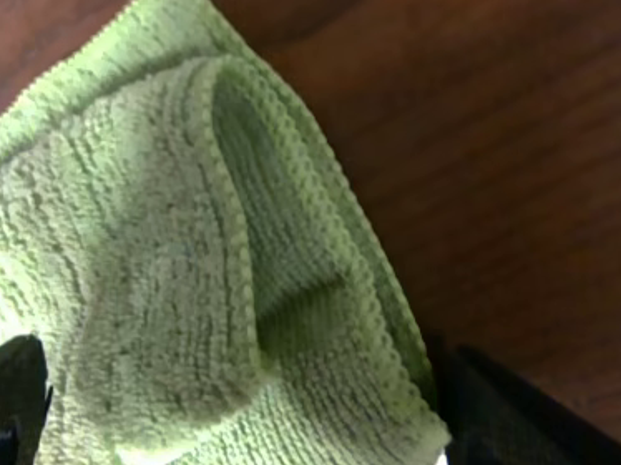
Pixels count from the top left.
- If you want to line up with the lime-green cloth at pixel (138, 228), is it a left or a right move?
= left
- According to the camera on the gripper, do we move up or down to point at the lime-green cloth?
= up
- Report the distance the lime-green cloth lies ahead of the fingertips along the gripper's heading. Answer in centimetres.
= 1.5
